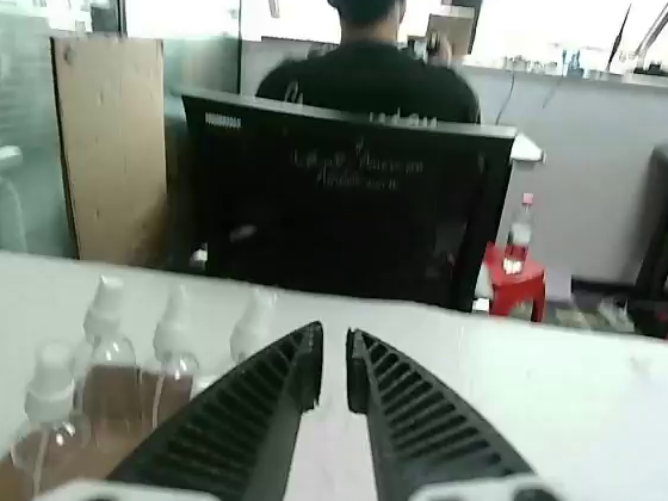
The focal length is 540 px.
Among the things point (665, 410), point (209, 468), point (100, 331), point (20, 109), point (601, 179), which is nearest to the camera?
point (209, 468)

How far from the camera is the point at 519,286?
56.45 inches

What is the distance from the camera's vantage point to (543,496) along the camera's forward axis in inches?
2.97

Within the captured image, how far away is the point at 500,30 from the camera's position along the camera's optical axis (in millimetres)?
2180

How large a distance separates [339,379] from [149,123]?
120.4 centimetres

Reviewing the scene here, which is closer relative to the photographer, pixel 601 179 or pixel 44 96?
pixel 44 96

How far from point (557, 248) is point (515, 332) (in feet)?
6.21

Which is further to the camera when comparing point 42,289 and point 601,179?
point 601,179

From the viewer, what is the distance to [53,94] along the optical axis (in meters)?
1.19

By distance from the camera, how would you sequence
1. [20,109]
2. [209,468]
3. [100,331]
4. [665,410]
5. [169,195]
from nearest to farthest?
[209,468], [100,331], [665,410], [20,109], [169,195]

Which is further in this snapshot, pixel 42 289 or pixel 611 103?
pixel 611 103

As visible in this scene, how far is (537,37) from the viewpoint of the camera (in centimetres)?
216.8

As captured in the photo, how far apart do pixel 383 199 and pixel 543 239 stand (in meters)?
1.80

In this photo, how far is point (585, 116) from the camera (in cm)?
213.8

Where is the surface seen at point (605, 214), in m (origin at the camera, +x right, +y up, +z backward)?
(1.164, 0.156, -2.259)

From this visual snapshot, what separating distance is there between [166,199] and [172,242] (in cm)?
15.3

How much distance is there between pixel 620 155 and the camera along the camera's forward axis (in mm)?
2165

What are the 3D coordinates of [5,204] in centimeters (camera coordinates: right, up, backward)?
(-66.9, 9.4, -113.6)

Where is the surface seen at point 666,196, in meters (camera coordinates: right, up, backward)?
(1.390, 0.227, -2.192)

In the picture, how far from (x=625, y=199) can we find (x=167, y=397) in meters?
2.29

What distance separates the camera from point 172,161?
5.494 feet

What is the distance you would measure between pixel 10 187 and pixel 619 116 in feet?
6.88

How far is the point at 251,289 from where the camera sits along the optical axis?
0.67 metres
